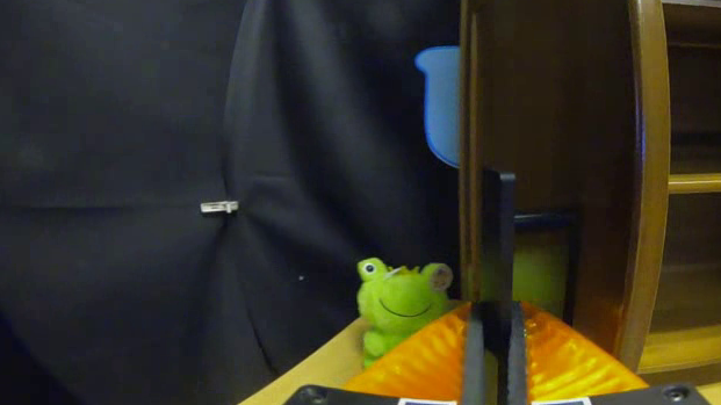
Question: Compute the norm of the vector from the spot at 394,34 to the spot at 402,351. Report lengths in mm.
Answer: About 864mm.

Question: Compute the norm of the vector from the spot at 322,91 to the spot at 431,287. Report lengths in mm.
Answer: About 604mm.

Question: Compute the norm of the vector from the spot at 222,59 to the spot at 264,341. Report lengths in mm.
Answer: About 870mm.

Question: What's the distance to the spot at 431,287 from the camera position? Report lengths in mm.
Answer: The depth is 555mm.

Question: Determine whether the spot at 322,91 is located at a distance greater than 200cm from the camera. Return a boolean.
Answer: False

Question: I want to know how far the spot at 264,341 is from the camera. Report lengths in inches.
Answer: Looks like 40.6in.

